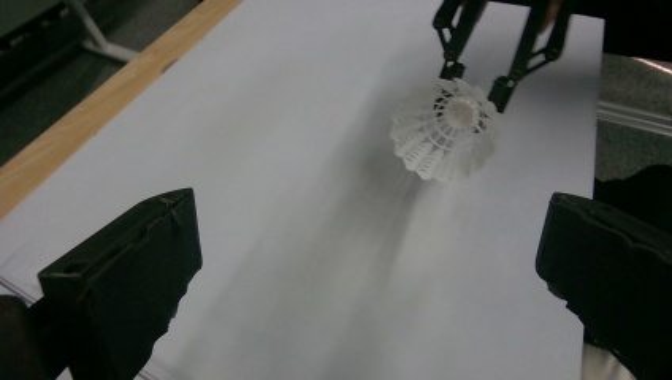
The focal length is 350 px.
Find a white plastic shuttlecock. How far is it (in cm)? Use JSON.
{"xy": [444, 129], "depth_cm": 24.0}
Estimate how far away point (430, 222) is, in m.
0.298
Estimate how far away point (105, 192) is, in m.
0.340
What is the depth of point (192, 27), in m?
0.541
